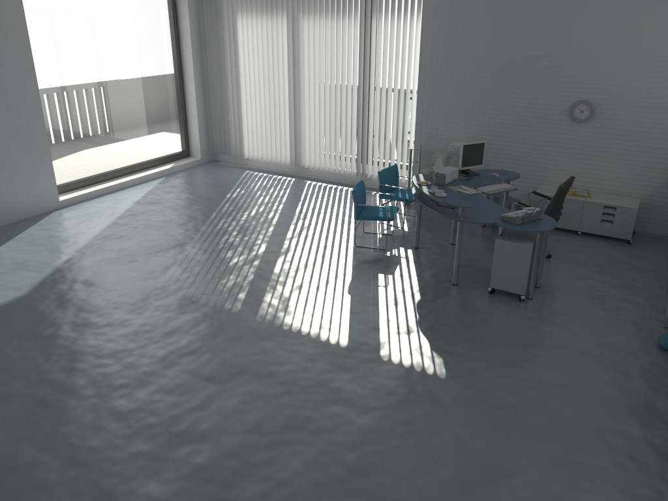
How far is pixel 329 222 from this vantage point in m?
7.90

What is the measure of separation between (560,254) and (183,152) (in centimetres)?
693

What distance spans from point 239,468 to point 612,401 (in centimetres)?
278

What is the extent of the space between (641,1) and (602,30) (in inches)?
19.2

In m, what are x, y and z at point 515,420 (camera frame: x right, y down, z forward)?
(1.29, 1.21, 4.12)

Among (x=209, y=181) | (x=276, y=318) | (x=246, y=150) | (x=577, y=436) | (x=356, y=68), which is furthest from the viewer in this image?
(x=246, y=150)

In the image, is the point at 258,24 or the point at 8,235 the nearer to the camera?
the point at 8,235

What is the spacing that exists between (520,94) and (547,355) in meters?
4.16

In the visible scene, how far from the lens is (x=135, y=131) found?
32.0 feet

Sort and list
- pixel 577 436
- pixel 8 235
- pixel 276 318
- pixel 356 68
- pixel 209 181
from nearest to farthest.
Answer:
pixel 577 436 < pixel 276 318 < pixel 8 235 < pixel 356 68 < pixel 209 181

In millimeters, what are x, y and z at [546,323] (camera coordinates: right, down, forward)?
(1989, 679, 5403)

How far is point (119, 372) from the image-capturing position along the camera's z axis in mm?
4633

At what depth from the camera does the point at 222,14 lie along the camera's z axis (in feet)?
31.9

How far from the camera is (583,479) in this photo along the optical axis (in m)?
3.61

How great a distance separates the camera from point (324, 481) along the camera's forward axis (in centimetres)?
359

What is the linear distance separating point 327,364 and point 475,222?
2134 mm

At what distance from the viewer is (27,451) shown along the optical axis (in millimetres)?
3814

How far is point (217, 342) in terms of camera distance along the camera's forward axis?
5.07m

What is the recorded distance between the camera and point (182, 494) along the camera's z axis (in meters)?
3.48

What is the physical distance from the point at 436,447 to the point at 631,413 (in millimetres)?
1520

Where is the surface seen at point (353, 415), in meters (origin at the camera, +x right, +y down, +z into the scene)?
(0.14, 1.19, 4.17)

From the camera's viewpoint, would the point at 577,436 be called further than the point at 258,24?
No
